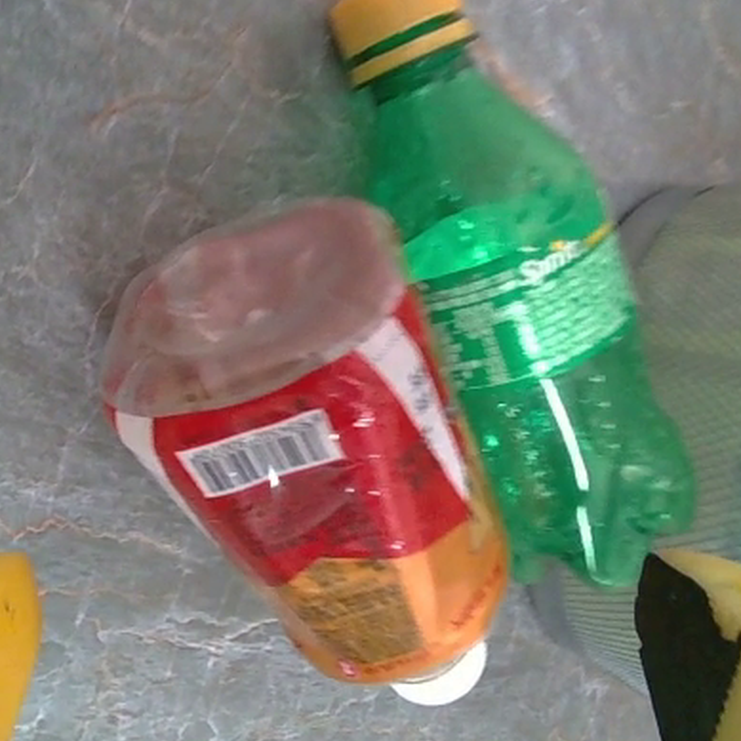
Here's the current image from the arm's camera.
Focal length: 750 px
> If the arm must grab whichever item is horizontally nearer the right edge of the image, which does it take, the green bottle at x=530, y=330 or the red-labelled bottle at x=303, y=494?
the green bottle
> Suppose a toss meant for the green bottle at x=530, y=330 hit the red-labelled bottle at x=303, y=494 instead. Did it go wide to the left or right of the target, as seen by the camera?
left
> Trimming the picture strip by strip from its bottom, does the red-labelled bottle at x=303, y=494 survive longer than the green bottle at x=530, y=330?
no
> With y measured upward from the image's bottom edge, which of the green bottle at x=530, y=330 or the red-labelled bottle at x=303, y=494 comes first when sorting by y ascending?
the red-labelled bottle
